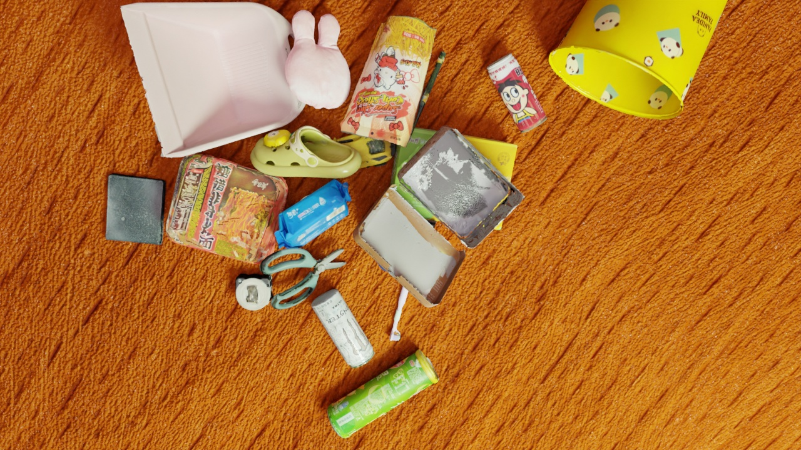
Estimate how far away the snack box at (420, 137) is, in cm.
103.2
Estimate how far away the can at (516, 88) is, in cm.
102.0
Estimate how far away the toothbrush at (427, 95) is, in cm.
98.9
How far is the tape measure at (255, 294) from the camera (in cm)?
106.1
